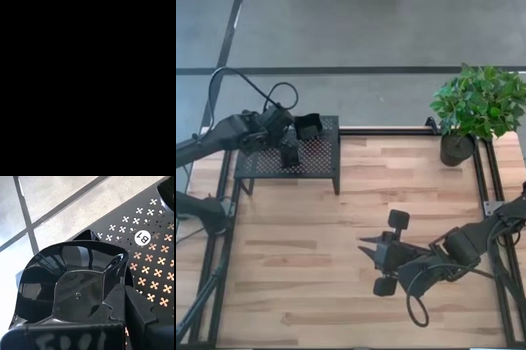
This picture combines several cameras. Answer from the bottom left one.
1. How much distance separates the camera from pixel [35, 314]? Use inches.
Looks like 6.1 inches.
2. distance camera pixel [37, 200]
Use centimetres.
Estimated at 181.2 centimetres.
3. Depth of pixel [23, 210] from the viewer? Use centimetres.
It's roughly 187.1 centimetres from the lens.
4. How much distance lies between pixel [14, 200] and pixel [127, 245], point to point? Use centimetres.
Close to 216.8 centimetres.
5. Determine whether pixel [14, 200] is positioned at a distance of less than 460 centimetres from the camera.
yes
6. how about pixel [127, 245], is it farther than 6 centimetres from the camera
yes
